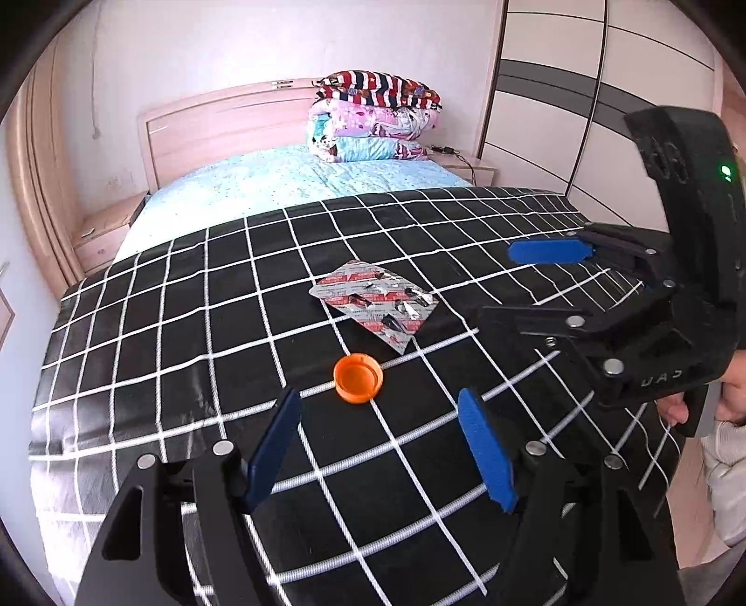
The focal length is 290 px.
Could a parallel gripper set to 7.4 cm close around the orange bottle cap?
Yep.
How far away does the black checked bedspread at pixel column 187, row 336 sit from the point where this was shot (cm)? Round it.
18 cm.
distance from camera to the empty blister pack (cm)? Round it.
21 cm.
